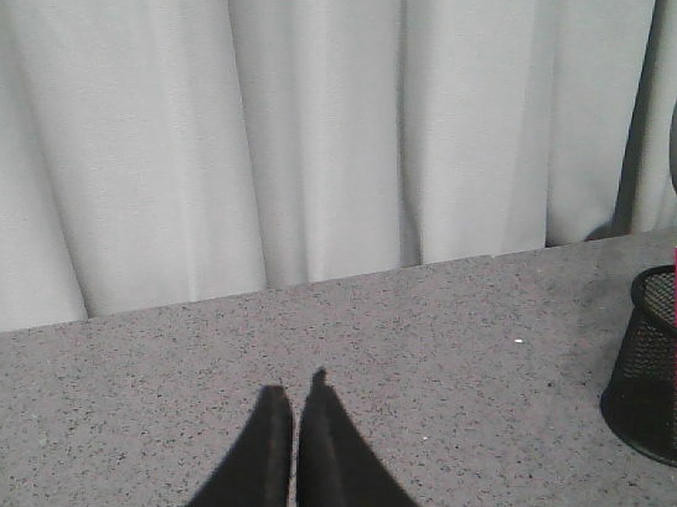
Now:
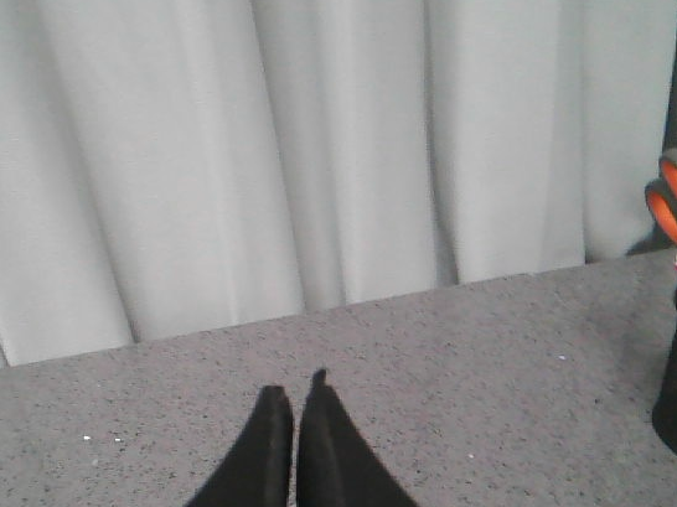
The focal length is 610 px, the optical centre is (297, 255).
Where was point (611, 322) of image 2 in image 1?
[567, 307]
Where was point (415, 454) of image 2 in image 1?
[371, 435]
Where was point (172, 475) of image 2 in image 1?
[123, 456]
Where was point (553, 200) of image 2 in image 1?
[517, 183]
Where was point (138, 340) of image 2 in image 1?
[91, 313]
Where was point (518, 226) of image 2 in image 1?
[481, 208]
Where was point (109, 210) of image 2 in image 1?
[62, 179]
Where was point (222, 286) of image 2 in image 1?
[181, 262]
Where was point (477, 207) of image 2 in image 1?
[442, 188]
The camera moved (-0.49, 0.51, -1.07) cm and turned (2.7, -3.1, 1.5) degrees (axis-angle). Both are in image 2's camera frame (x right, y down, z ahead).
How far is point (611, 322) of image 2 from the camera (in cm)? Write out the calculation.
Match in image 1: (567, 307)
Lens distortion: small
With the camera's turn undone = (567, 307) rotated by (-2.7, 3.1, -1.5) degrees = (611, 330)
Disparity in y = 330 - 322 = 8 px, too small to triangulate
Depth by eye ≈ 51.8 cm
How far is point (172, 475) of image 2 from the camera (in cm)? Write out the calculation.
Match in image 1: (123, 456)
Lens distortion: small
With the camera's turn undone = (123, 456) rotated by (-2.7, 3.1, -1.5) degrees = (161, 489)
Disparity in y = 489 - 475 = 14 px
Pixels from centre = 489 - 255 = 234 px
Depth = (focal length · move down - pixels from centre · move ahead) / disparity = (610 · 0.51 - 234 · (-1.07)) / 14 = (311.1 - (-250.38)) / 14 = 561.48 / 14 = 40.1 cm
